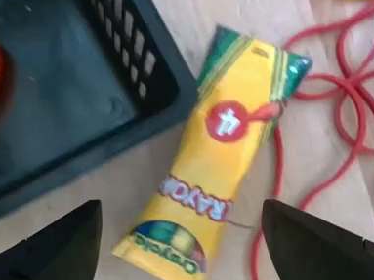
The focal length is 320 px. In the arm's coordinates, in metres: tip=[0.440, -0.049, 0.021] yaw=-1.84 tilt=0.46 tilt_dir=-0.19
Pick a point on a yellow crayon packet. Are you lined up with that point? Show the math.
Yellow crayon packet: pixel (213, 162)
Going straight down, the gripper lands at: (180, 210)
Error right in the picture ≈ 0.011 m
Error up in the picture ≈ 0.017 m
Picture right, in the arm's axes = (cos(yaw), sin(yaw)) = (cos(-1.84), sin(-1.84)) = (-0.266, -0.964)
Picture up, in the arm's axes = (-sin(yaw), cos(yaw)) = (0.964, -0.266)
Move = error right × picture right + error up × picture up = 0.011 × (-0.266, -0.964) + 0.017 × (0.964, -0.266) = (0.013, -0.015) m
Goal = tip + move = (0.440, -0.049) + (0.013, -0.015) = (0.453, -0.064) m
Length of the move = √(0.013² + (-0.015)²) = 0.01985 m
Lined up (within 0.02 m)? 0.01985 < 0.02, so yes
